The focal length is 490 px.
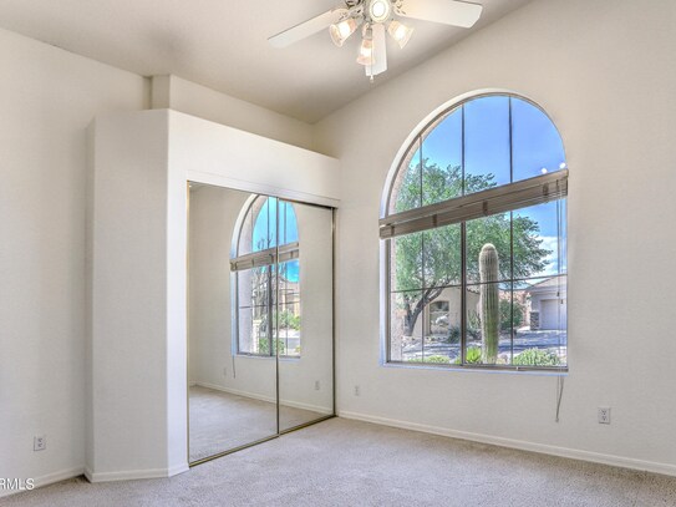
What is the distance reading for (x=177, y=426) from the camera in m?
3.48

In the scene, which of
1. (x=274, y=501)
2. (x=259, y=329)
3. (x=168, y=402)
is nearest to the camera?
(x=274, y=501)

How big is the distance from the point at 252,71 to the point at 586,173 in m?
2.77

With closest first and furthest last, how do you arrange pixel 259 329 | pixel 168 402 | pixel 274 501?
pixel 274 501, pixel 168 402, pixel 259 329

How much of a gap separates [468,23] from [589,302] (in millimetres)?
2074

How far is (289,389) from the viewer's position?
4.40m

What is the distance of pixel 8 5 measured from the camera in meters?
3.10

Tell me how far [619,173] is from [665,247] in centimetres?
58

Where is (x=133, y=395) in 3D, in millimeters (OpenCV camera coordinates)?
(-1406, 978, 3416)

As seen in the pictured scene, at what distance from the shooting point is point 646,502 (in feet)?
8.92

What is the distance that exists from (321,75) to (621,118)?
2.45 metres

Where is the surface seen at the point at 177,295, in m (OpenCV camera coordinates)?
(-1.15, 0.30, 3.55)

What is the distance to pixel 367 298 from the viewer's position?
15.5 feet

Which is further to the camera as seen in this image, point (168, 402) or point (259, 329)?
point (259, 329)

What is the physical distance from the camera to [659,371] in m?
3.11

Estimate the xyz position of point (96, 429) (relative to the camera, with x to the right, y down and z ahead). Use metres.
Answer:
(-1.63, 1.19, 3.35)

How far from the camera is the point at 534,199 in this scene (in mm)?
3757

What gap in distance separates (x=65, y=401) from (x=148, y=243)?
1.23 meters

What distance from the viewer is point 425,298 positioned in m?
4.47

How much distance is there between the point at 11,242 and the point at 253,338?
1871mm

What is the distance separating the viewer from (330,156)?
5.13 meters

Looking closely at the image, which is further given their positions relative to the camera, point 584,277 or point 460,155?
point 460,155
